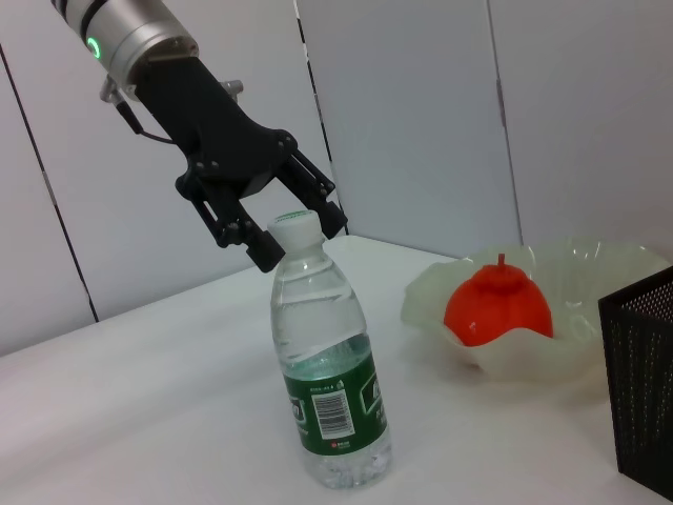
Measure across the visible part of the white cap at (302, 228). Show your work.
Physical size ~ 2.8 cm
Edge pixels: (276, 239), (319, 222)
Apparent size = sqrt((319 - 276)**2 + (239 - 222)**2) = 46 px
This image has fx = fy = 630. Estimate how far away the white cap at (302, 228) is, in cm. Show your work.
Depth = focal length * physical size / apparent size = 630 * 2.8 / 46 = 38.3 cm
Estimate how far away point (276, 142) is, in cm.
40.6
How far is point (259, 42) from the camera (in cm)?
93.4
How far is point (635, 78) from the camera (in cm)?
51.2
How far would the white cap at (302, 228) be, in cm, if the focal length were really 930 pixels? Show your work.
Depth = focal length * physical size / apparent size = 930 * 2.8 / 46 = 56.6 cm
